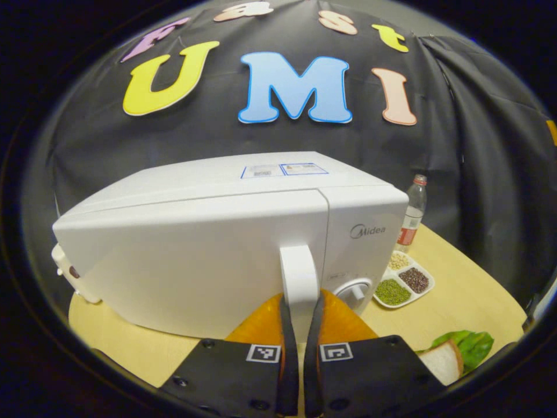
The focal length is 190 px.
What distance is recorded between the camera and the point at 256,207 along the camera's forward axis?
0.118 meters

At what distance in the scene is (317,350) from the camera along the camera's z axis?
62mm

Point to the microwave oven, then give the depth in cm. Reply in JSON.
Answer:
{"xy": [217, 244], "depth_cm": 12.2}

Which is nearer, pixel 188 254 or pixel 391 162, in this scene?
pixel 188 254

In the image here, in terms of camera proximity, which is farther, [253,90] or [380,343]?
[253,90]

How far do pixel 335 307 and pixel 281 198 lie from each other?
92 millimetres

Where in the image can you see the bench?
[466, 302]

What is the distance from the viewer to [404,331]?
193 mm

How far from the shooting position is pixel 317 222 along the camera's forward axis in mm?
123

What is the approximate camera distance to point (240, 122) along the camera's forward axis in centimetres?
46.4

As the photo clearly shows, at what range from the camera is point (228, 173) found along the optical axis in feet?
0.656

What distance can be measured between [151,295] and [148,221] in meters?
0.106

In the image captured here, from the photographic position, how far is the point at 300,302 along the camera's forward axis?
0.107 metres

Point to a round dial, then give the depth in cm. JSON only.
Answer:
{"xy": [353, 289], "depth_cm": 15.3}

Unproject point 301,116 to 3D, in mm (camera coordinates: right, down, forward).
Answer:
(60, -305, 478)

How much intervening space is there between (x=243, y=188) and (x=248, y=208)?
34mm

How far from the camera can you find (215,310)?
155 mm

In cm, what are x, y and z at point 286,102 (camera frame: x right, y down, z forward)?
(1.6, -35.1, 45.6)

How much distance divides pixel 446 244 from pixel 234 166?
616 mm

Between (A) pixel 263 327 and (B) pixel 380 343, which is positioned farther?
(A) pixel 263 327
